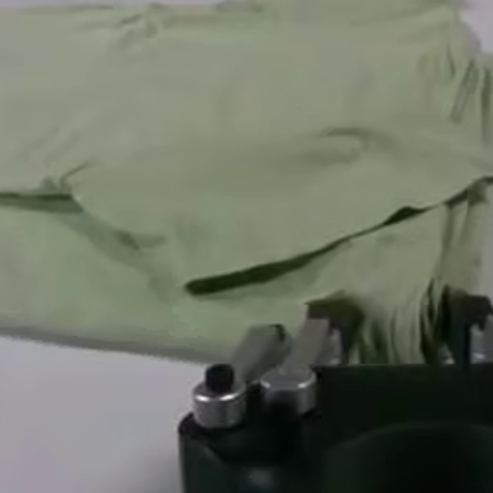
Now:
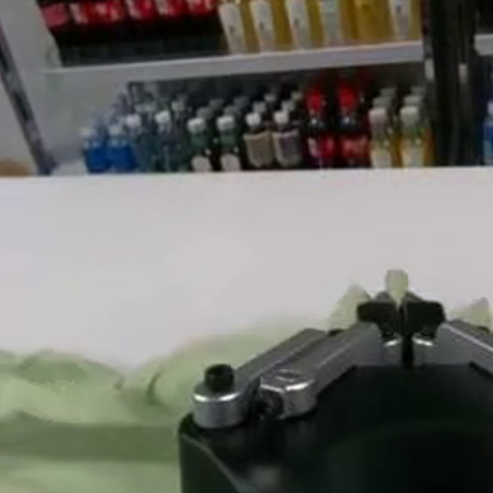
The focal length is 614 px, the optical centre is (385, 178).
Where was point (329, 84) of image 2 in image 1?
out of view
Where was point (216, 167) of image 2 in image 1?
hidden
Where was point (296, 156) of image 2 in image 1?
hidden
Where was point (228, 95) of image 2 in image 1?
out of view
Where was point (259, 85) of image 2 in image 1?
out of view
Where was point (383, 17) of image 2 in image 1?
out of view
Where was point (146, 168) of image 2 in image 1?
hidden
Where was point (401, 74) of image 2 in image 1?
out of view
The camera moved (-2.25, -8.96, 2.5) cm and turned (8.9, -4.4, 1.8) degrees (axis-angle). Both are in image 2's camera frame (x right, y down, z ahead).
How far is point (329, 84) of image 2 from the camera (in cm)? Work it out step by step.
Match in image 1: out of view, so can't triangulate
Estimated depth ~ 144.3 cm
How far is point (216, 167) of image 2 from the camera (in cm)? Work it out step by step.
Match in image 1: hidden, so can't triangulate
Estimated depth ~ 145.1 cm
